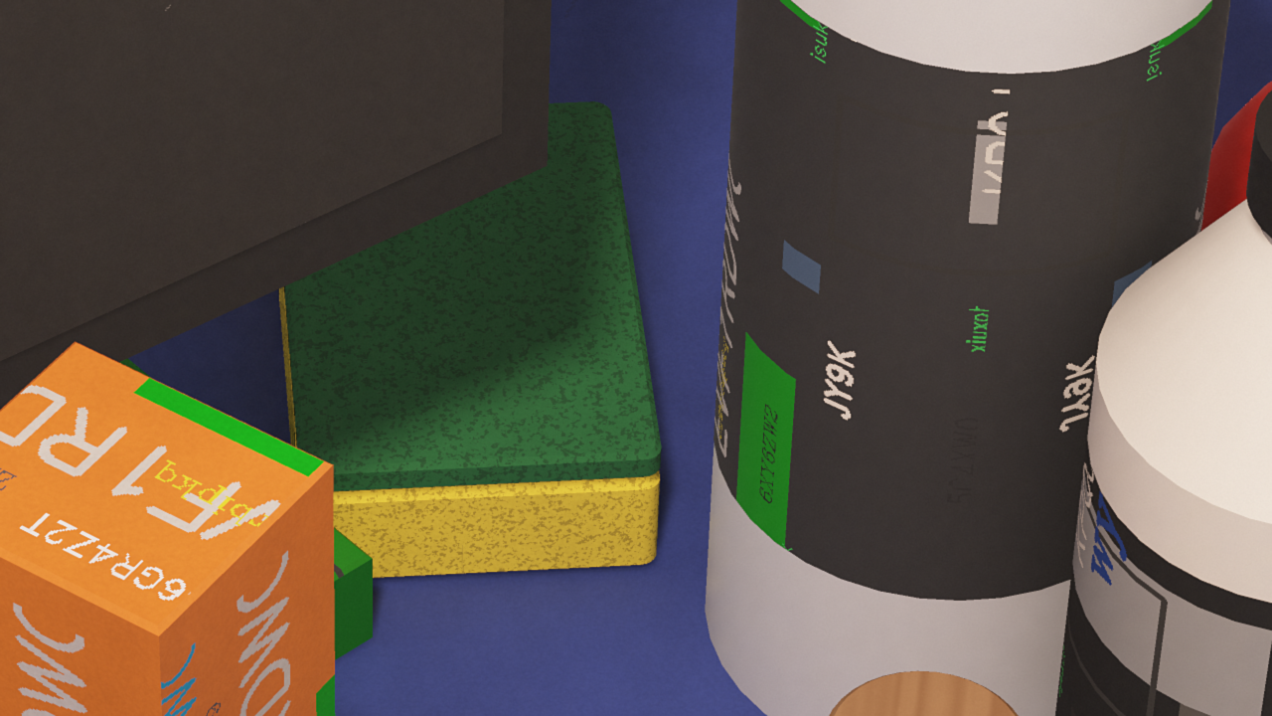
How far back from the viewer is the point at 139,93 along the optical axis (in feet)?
2.599

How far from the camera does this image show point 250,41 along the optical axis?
2.626ft

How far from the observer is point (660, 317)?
3.368 ft

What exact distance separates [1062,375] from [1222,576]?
0.058m

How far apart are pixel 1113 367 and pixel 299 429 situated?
16.9 cm

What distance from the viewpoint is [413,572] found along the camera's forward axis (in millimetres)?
972

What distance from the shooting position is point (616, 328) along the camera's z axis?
0.983 metres

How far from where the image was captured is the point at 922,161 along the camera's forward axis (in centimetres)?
85.8

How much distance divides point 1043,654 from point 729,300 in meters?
0.080

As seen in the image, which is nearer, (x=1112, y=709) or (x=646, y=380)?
(x=1112, y=709)

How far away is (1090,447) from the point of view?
2.837ft

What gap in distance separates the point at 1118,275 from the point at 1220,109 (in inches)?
7.88

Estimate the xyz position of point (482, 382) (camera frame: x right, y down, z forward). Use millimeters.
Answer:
(-26, 4, 971)

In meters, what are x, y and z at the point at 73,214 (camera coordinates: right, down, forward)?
(-0.079, -0.020, 0.798)

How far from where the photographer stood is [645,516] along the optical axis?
969 millimetres

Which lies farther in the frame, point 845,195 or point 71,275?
point 845,195

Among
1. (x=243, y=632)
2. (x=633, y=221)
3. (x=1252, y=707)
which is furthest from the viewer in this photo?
(x=633, y=221)
